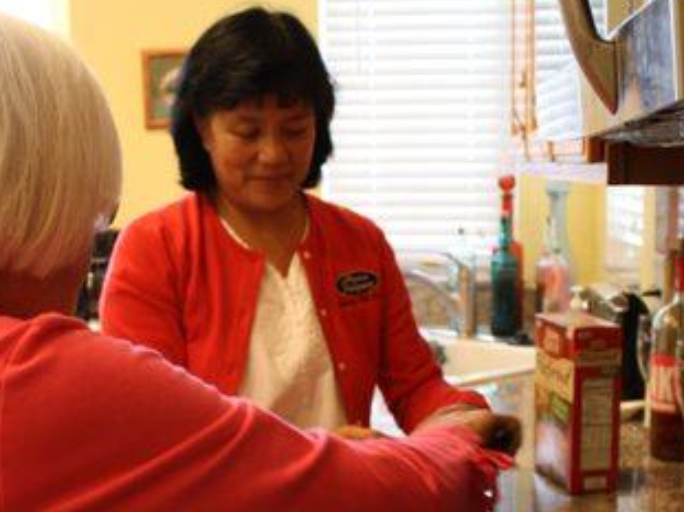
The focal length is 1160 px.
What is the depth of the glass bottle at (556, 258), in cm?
329.1
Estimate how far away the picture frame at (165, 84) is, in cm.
390.4
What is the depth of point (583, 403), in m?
1.79
